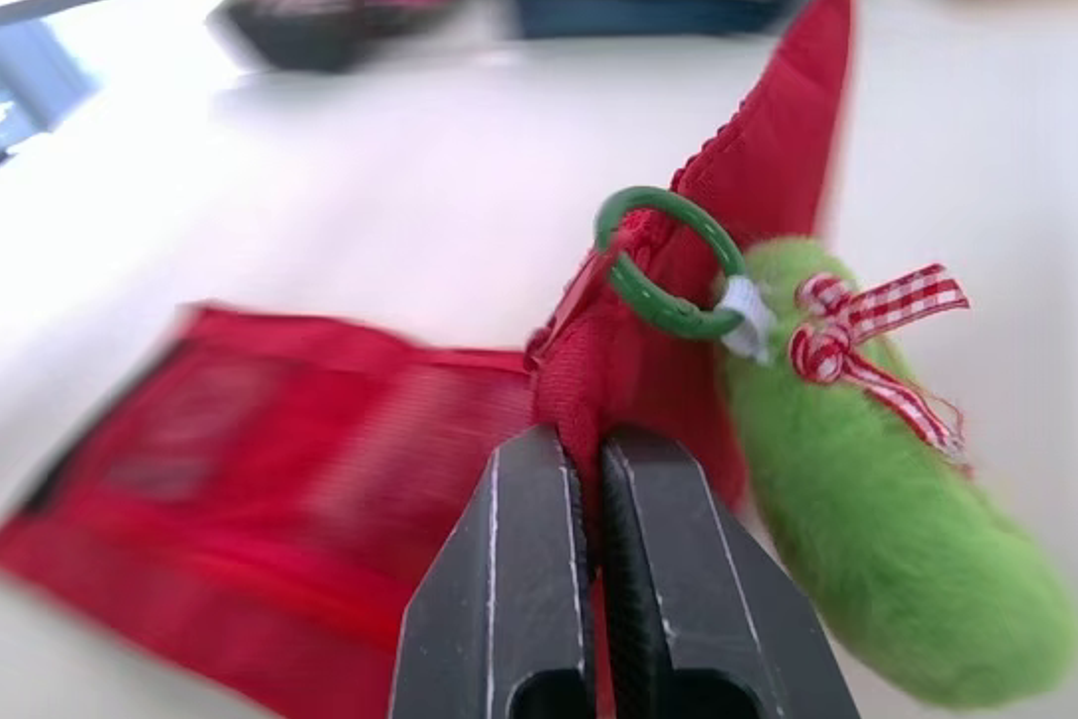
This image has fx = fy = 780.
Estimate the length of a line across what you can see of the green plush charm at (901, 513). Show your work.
Actual span ≈ 7.0 cm
Edge pixels: (803, 238), (970, 706)
Span in the image = √((970 − 803)² + (706 − 238)²) = 497 px
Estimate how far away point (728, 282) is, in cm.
11.2
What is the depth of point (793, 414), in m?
0.110
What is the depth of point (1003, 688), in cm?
9.9
